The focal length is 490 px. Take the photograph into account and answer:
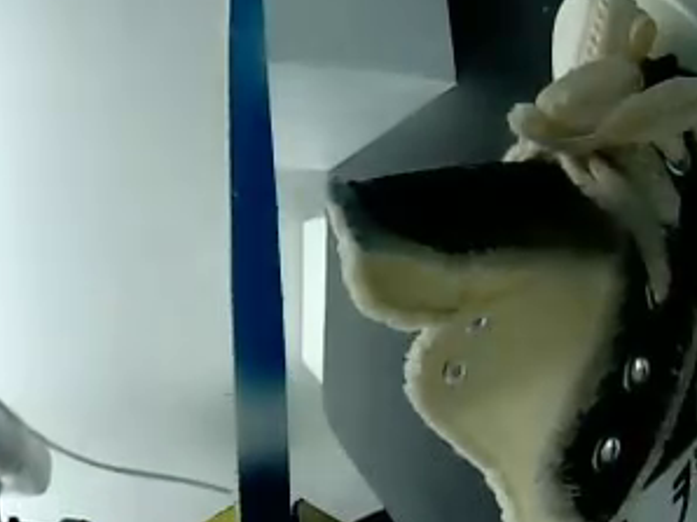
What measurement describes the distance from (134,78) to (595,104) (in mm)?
1614

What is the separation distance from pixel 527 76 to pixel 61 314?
1538 millimetres

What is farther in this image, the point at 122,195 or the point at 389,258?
the point at 122,195

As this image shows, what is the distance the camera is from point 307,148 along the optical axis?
1.819ft

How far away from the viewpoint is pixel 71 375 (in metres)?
1.40

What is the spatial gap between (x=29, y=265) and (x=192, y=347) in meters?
0.61

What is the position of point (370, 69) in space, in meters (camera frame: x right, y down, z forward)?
(0.018, -0.132, 0.322)

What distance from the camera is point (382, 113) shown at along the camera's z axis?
0.42 m

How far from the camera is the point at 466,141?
1.095ft

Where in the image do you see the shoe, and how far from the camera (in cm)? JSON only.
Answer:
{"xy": [625, 317], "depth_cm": 9.7}

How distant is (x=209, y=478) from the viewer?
1.54 m

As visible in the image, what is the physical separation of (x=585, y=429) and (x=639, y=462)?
0.02 metres

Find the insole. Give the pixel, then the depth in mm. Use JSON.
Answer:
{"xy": [260, 476], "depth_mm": 74}

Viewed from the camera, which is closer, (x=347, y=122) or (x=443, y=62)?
(x=443, y=62)

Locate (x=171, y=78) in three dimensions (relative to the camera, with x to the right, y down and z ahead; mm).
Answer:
(-547, -611, 1461)

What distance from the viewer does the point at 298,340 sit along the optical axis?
5.225 ft

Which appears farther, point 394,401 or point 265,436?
point 394,401

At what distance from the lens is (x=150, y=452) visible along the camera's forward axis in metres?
1.48

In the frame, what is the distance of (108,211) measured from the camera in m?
1.42
